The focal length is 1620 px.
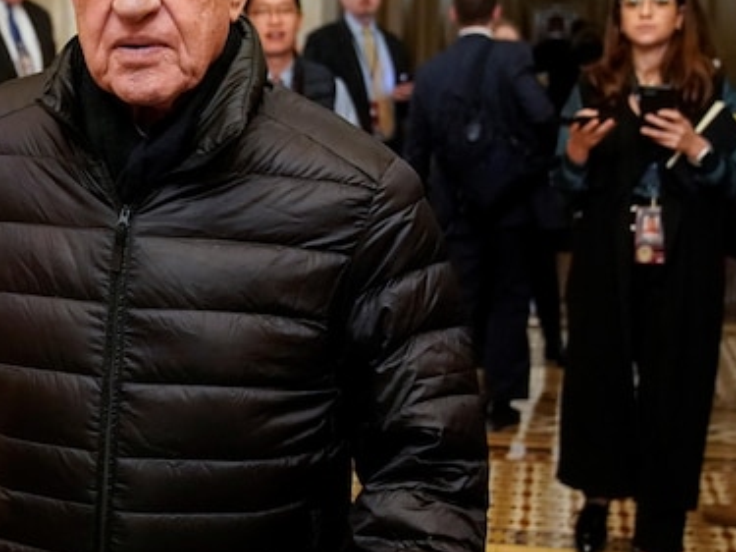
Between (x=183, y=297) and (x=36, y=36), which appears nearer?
(x=183, y=297)

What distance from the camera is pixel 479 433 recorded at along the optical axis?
203cm

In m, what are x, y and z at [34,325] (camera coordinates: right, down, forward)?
(-0.41, 0.06, 1.98)

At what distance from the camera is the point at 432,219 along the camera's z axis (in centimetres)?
209

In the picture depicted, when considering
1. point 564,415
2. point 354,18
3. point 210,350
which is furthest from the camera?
point 354,18

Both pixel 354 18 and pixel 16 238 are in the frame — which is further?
pixel 354 18

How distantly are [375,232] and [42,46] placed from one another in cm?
492

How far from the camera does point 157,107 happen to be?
202 cm

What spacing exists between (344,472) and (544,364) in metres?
7.36

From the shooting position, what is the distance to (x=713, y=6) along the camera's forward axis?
15820mm

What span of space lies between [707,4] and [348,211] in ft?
48.7

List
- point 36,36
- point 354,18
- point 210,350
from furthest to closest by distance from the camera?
point 354,18
point 36,36
point 210,350

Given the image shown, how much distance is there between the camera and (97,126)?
202 centimetres

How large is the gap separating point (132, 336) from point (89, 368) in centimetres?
7

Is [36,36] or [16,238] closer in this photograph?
[16,238]

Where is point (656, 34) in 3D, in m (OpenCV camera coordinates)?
(0.85, -0.71, 4.89)

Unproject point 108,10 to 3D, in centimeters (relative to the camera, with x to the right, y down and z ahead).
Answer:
(-31, -32, 194)

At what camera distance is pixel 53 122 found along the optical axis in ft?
6.82

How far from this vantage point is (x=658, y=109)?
192 inches

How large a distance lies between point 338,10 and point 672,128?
6.65m

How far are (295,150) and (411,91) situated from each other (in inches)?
238

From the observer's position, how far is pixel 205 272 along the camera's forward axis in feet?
6.32

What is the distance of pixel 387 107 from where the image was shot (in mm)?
8237
